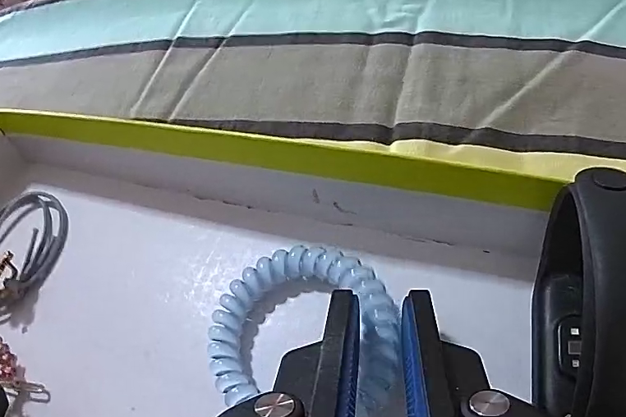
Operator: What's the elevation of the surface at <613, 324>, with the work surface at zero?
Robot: Around 0.052 meters
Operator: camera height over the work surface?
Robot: Around 0.134 meters
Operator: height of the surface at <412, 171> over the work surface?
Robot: Around 0.028 meters
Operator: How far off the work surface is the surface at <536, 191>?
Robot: Around 0.028 meters
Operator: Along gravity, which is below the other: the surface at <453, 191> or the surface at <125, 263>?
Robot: The surface at <125, 263>
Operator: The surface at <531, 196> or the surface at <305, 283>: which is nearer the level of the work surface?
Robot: The surface at <305, 283>
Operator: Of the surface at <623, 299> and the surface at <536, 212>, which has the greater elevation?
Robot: The surface at <623, 299>
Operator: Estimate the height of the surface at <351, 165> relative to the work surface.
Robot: Around 0.026 meters
